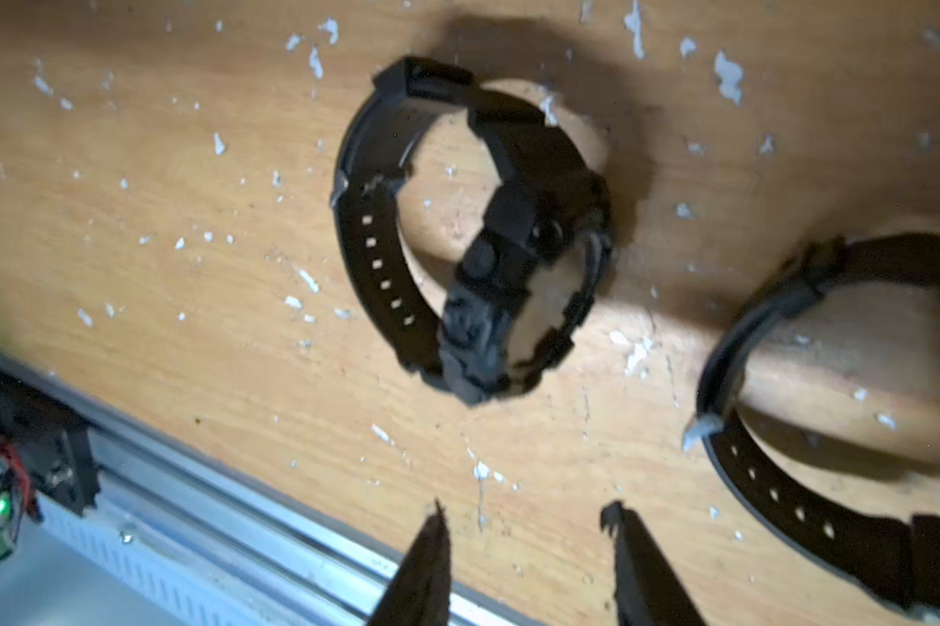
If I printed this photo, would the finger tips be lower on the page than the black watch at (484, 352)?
Yes.

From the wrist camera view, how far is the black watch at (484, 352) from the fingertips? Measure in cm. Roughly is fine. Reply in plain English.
The black watch at (484, 352) sits 3 cm from the gripper's fingertips.

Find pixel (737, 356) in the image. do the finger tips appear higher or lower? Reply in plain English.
In the image, the finger tips appear lower than pixel (737, 356).

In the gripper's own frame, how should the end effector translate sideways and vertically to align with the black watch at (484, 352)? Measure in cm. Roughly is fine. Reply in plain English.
To line the gripper up with the black watch at (484, 352) in its own frame, it should move 1 cm left and 3 cm up.

